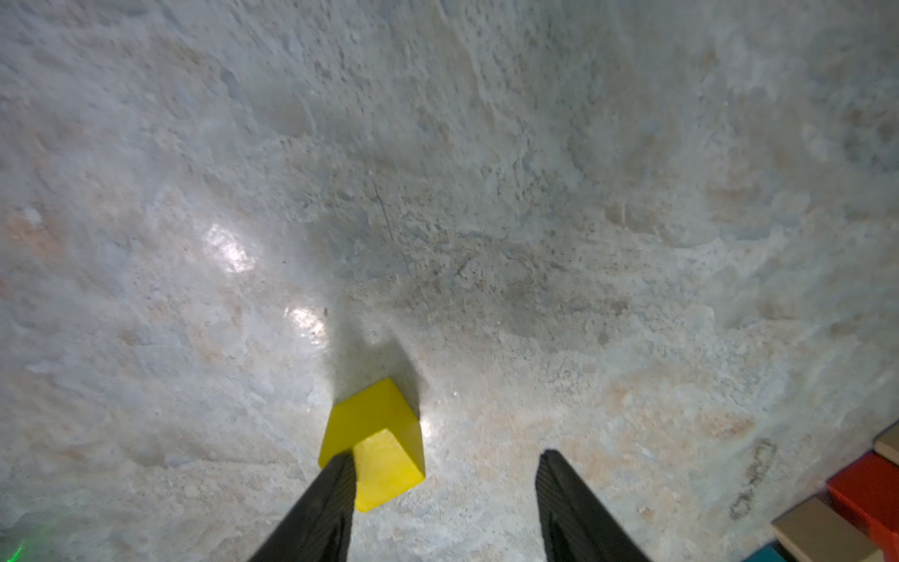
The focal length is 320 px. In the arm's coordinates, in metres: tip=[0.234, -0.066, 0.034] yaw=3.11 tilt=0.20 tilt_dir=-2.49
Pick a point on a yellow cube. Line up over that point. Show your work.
Yellow cube: pixel (375, 439)
Spot straight below the gripper: (432, 403)
Offset right in the image ≈ -0.019 m
Offset up in the image ≈ 0.009 m (measured in the arm's xy plane; from this camera angle, the point appears below the landing spot)
Image right, in the arm's axes = (cos(yaw), sin(yaw)) = (cos(3.11), sin(3.11)) = (-1.000, 0.032)
Image up, in the arm's axes = (-sin(yaw), cos(yaw)) = (-0.032, -1.000)
Move = offset right × image right + offset up × image up = -0.019 × (-1.000, 0.032) + 0.009 × (-0.032, -1.000) = (0.019, -0.010) m
New position = tip + move = (0.234, -0.066) + (0.019, -0.010) = (0.253, -0.076) m
Distance to move = √(0.019² + (-0.010)²) = 0.021 m
Lined up before moving (within 0.02 m)? 0.021 ≥ 0.02, so no
